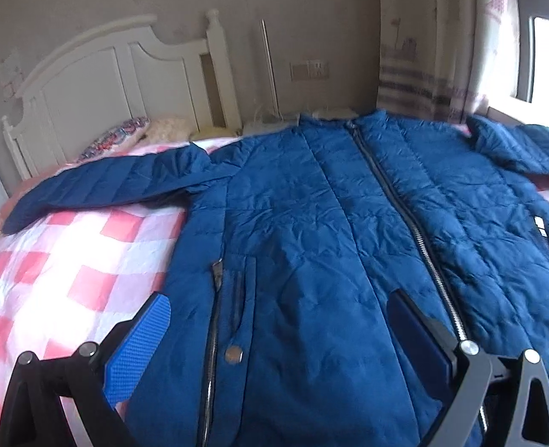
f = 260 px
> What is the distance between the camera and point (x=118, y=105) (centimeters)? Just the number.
101.1
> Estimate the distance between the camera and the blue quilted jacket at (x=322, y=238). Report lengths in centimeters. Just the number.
24.3
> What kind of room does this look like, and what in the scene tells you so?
It looks like a bedroom. There is a bed with a white headboard and pink-and-white checked bedding, set against a grey wall.
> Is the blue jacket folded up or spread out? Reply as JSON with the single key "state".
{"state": "spread out"}
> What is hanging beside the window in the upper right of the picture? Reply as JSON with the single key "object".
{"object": "curtain"}
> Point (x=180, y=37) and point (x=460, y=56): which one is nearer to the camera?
point (x=460, y=56)
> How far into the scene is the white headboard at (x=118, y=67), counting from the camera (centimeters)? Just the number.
90.0
